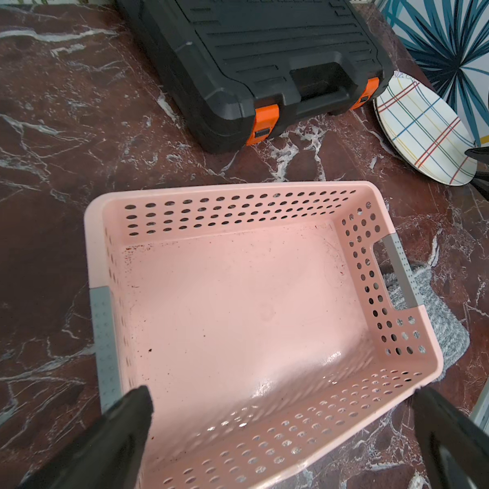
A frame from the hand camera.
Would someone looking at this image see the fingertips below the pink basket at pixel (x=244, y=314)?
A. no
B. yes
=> B.
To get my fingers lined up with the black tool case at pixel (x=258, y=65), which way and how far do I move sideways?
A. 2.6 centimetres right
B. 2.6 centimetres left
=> B.
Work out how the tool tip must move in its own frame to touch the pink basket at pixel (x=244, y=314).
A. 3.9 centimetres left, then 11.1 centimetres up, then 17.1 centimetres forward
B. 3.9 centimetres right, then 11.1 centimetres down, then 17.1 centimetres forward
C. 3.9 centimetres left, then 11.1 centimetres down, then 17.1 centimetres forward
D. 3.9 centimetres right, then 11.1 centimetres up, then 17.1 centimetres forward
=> C.
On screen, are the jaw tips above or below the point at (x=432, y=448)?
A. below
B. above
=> B.
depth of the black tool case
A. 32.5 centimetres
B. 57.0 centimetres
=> A.
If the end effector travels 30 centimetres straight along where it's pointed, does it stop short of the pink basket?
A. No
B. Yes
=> A.
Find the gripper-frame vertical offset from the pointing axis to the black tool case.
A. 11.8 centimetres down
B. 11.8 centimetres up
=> B.
